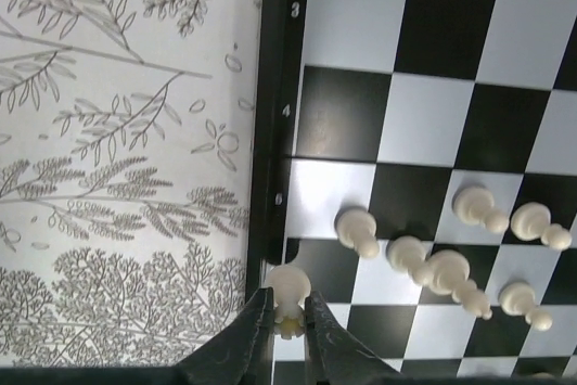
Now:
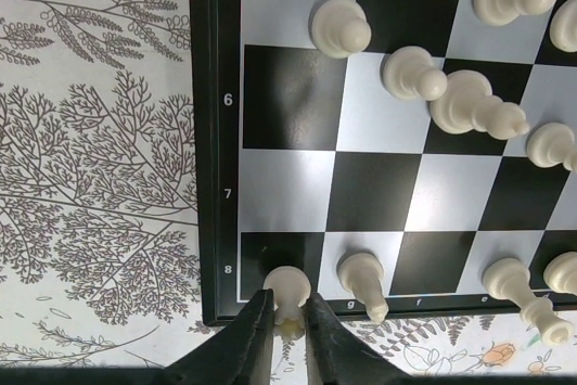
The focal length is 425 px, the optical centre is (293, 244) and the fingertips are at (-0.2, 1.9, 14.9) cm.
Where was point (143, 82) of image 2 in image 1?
[207, 250]
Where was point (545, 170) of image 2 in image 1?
[513, 317]
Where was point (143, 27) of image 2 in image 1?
[211, 215]
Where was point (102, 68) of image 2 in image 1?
[178, 242]
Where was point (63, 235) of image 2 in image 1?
[132, 355]
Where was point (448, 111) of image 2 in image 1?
[436, 280]
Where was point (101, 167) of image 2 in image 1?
[168, 307]
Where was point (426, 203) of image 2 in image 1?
[421, 338]
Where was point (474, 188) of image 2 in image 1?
[459, 327]
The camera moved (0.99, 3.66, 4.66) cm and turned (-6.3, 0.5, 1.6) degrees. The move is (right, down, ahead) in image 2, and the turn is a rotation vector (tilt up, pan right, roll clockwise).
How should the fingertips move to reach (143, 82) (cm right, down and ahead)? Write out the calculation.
Match in image 1: (207, 250)
Lens distortion: small
Without the rotation = (207, 250) rotated by (6.3, -0.5, -1.6) degrees = (202, 206)
Shift in y = 206 - 82 = 124 px
Pixels from centre = 206 - 244 = -38 px
Depth = (focal length * move down - pixels from centre * move ahead) / shift = (425 * 3.66 - (-38) * 4.66) / 124 = (1555.5 - (-177.08)) / 124 = 1732.58 / 124 = 14.0 cm
Right of the camera = (x - centre x) * depth / focal length = (143 - 293) * 14.0 / 425 = -4.9 cm
Down from the camera = (y - centre y) * depth / focal length = (82 - 244) * 14.0 / 425 = -5.3 cm
From the fingertips = (right, down, depth) - fingertips = (-4.9, -5.3, 14.0) - (-0.2, 1.9, 14.9) = (-4.7, -7.2, -0.9) cm
Is that point where the fingertips would close? no
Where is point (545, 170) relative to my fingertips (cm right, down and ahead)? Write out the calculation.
Match in image 1: (513, 317)
Lens distortion: small
Without the rotation = (513, 317) rotated by (6.3, -0.5, -1.6) degrees = (507, 263)
Shift in y = 263 - 170 = 93 px
Pixels from centre = 263 - 244 = 19 px
Depth = (focal length * move down - pixels from centre * move ahead) / shift = (425 * 3.66 - 19 * 4.66) / 93 = (1555.5 - 88.54) / 93 = 1466.96 / 93 = 15.8 cm
Right of the camera = (x - centre x) * depth / focal length = (545 - 293) * 15.8 / 425 = 9.4 cm
Down from the camera = (y - centre y) * depth / focal length = (170 - 244) * 15.8 / 425 = -2.8 cm
From the fingertips = (right, down, depth) - fingertips = (9.4, -2.8, 15.8) - (-0.2, 1.9, 14.9) = (9.6, -4.7, 0.9) cm
Is that point where the fingertips would close? no
